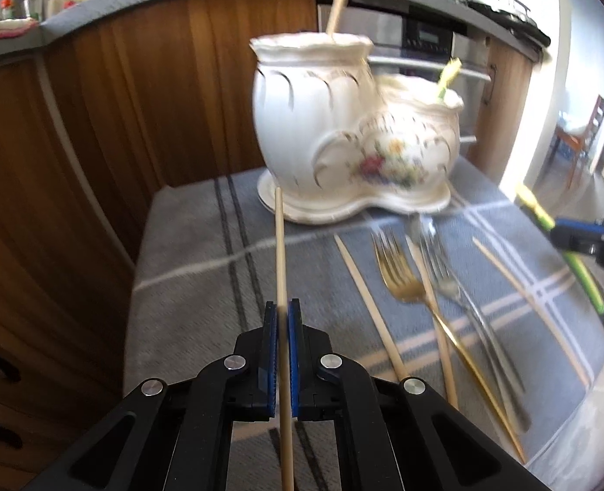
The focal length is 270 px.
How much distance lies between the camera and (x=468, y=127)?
26.48 inches

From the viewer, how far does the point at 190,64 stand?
0.32 m

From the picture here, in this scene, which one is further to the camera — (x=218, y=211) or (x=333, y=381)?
(x=218, y=211)

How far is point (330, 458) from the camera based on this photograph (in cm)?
11.0

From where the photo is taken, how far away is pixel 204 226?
0.23 metres

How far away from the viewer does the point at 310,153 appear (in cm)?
16.8

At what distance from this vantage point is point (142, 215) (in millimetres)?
467

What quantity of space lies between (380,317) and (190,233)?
0.17m

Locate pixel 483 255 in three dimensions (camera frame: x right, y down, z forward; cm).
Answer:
(16.8, 1.0, 20.7)

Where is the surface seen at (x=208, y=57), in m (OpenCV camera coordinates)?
(-0.142, -0.297, 0.328)

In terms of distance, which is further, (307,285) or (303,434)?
(307,285)

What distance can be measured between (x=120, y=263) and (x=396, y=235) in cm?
51.8

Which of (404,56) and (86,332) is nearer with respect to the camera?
(86,332)

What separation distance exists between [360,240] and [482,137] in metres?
0.87

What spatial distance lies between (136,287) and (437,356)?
9.06 inches

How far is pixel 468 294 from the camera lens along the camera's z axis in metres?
0.18

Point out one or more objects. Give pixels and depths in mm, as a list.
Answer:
- held chopstick (281, 253): 151 mm

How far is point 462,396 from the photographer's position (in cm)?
12.7
